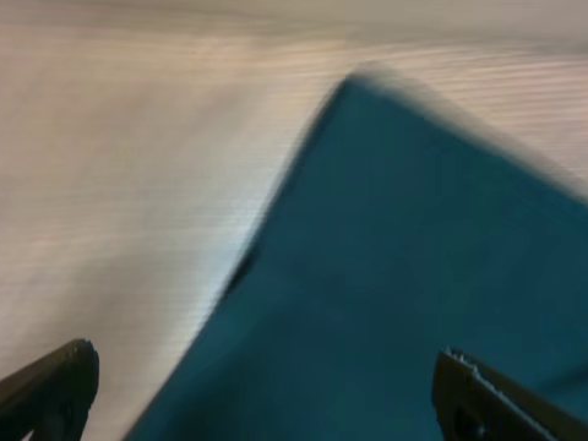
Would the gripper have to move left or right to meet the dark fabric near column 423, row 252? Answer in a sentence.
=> The lateral correction needed for the dark fabric near column 423, row 252 is to the right.
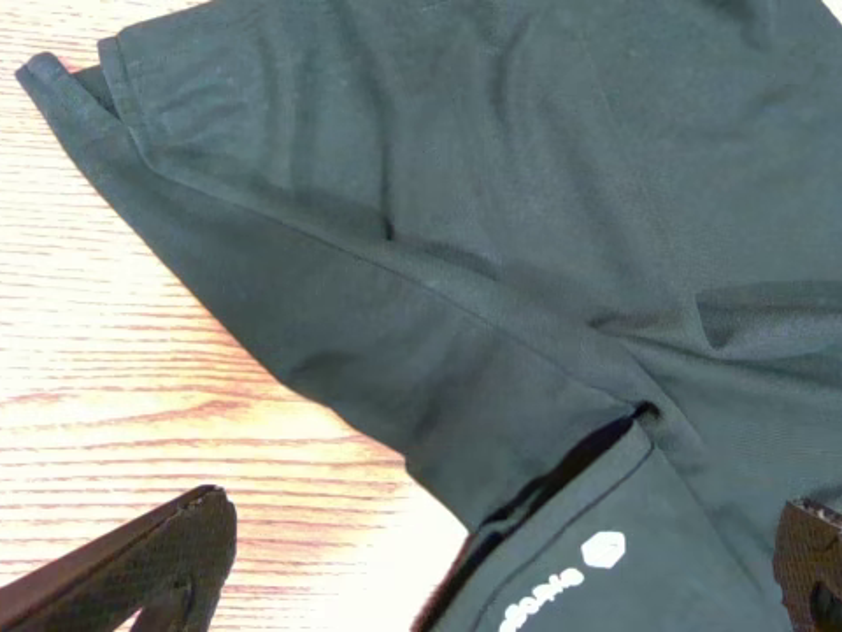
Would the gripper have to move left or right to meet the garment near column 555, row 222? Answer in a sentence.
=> The lateral correction needed for the garment near column 555, row 222 is to the right.
